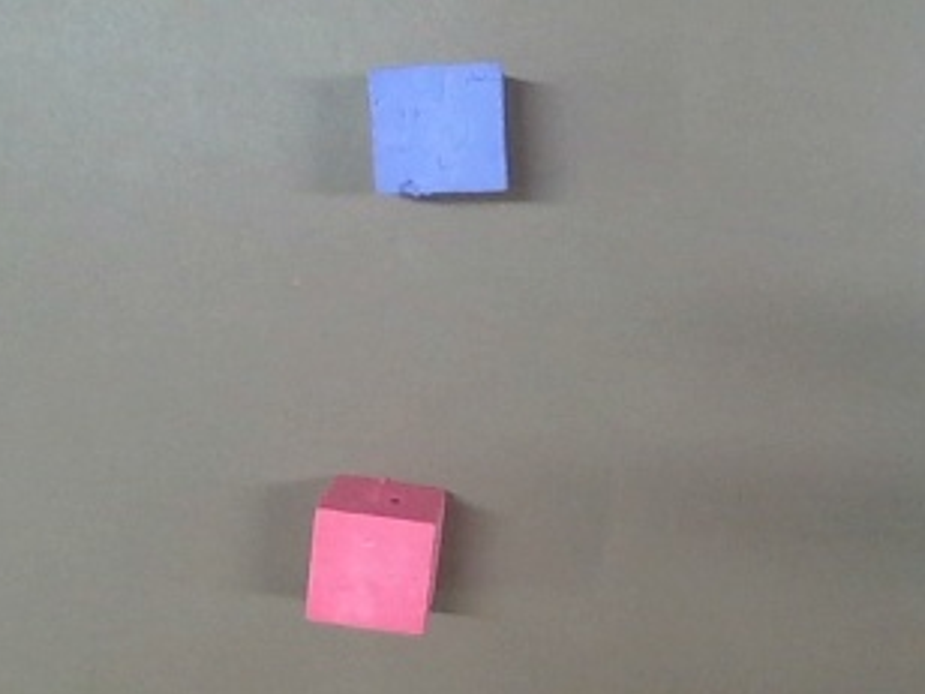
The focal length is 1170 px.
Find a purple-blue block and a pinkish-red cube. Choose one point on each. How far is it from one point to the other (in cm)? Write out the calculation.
Purple-blue block: at (439, 115), depth ≈ 54.2 cm
Pinkish-red cube: at (379, 527), depth ≈ 57.4 cm
Gap across the image ≈ 19.9 cm
Depth gap = 57.4 - 54.2 = 3.2 cm
Total distance = √(gap across the image² + depth gap²) = √(19.9² + 3.2²) = 20.2 cm
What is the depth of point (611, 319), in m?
0.615
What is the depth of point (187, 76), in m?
0.598
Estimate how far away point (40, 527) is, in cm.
63.5
